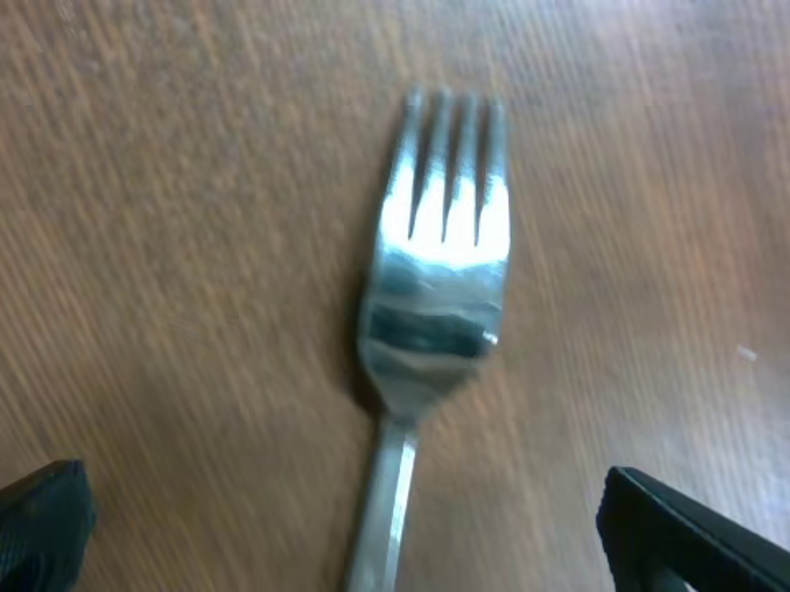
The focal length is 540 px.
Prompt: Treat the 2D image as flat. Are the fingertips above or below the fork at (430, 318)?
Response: In the 2D image, the fingertips are below the fork at (430, 318).

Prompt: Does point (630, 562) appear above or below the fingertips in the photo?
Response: In the photo, point (630, 562) is below the fingertips.

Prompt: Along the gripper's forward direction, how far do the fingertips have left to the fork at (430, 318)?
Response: 25 mm in the pointing direction.

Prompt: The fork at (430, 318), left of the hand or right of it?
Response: Hmm, right.

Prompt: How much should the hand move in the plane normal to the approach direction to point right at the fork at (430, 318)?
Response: It's 18 mm right and 22 mm up.

